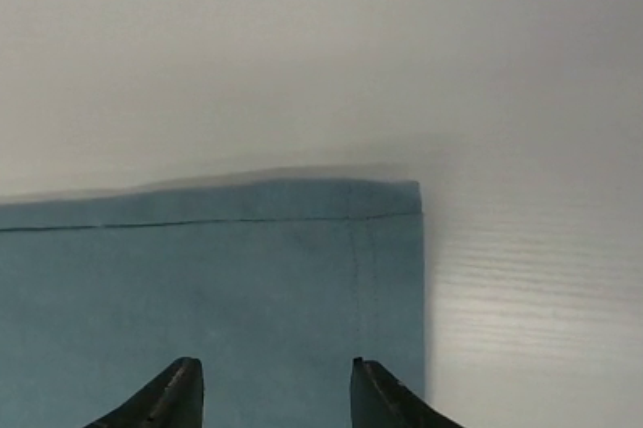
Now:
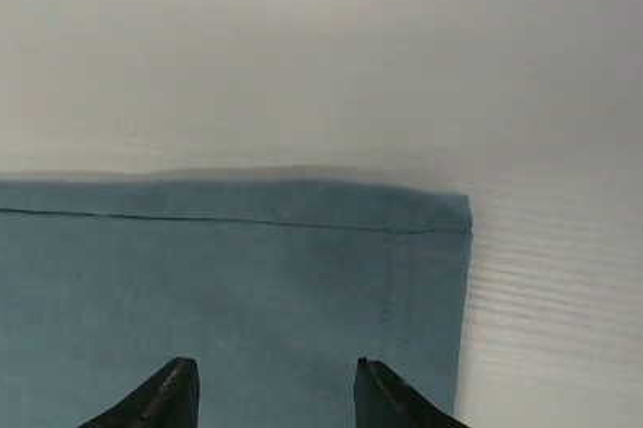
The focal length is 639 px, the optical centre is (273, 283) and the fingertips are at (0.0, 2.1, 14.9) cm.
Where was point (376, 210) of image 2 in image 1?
[337, 201]
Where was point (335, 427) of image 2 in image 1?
[320, 400]
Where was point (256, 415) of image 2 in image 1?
[248, 395]
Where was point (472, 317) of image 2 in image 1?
[432, 289]
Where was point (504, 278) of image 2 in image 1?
[459, 253]
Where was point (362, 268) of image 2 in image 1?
[331, 254]
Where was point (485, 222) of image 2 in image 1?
[438, 204]
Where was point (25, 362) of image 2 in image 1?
[39, 365]
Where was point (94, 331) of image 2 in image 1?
[99, 332]
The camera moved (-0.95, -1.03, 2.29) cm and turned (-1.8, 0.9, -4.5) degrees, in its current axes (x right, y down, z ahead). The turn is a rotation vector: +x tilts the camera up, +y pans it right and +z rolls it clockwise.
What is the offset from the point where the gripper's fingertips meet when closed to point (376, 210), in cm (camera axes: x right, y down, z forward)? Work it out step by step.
In image 1: (337, 201)
Lens distortion: small
Without the rotation = (337, 201) rotated by (1.8, -0.9, 4.5) degrees = (334, 186)
Disparity in x = 334 - 376 = -42 px
Pixels from centre = 334 - 273 = 61 px
Depth = (focal length × move right - pixels from centre × move ahead) / disparity = (639 × (-0.95) - 61 × 2.29) / (-42) = (-607.05 - 139.69) / (-42) = -746.74 / (-42) = 17.8 cm
Right of the camera = (x - centre x) × depth / focal length = (376 - 273) × 17.8 / 639 = 2.9 cm
Down from the camera = (y - centre y) × depth / focal length = (210 - 283) × 17.8 / 639 = -2.0 cm
From the fingertips = (right, down, depth) - fingertips = (2.9, -2.0, 17.8) - (0.0, 2.1, 14.9) = (2.9, -4.1, 2.9) cm
Between the fingers? no
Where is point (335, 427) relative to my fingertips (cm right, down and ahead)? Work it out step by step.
In image 1: (320, 400)
Lens distortion: small
Without the rotation = (320, 400) rotated by (1.8, -0.9, 4.5) degrees = (301, 382)
Disparity in y = 382 - 427 = -45 px
Pixels from centre = 382 - 283 = 99 px
Depth = (focal length × move down - pixels from centre × move ahead) / disparity = (639 × (-1.03) - 99 × 2.29) / (-45) = (-658.17 - 226.71) / (-45) = -884.88 / (-45) = 19.7 cm
Right of the camera = (x - centre x) × depth / focal length = (335 - 273) × 19.7 / 639 = 1.9 cm
Down from the camera = (y - centre y) × depth / focal length = (427 - 283) × 19.7 / 639 = 4.4 cm
From the fingertips = (right, down, depth) - fingertips = (1.9, 4.4, 19.7) - (0.0, 2.1, 14.9) = (1.9, 2.3, 4.8) cm
Between the fingers? no
